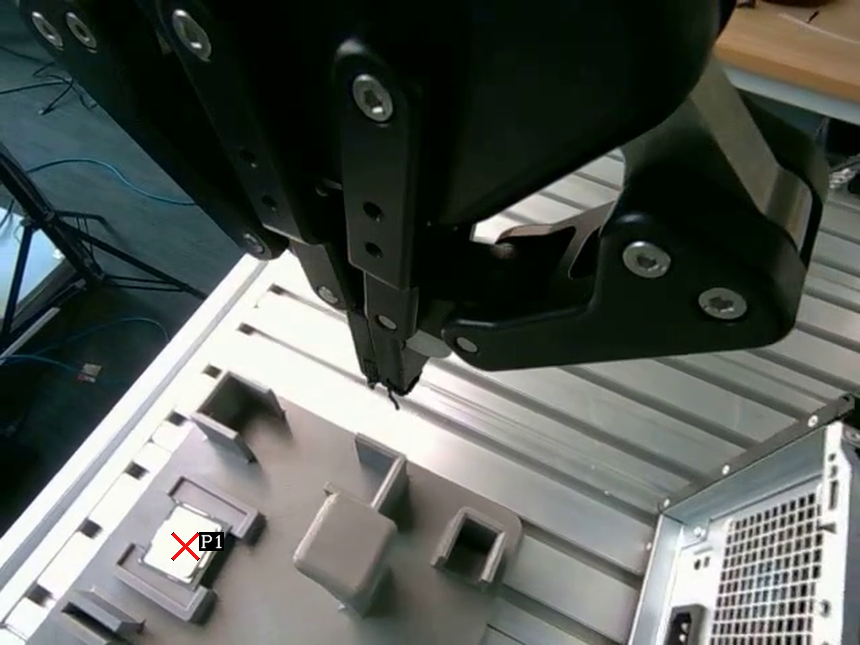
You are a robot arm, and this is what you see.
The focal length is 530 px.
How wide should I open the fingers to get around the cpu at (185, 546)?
35 mm

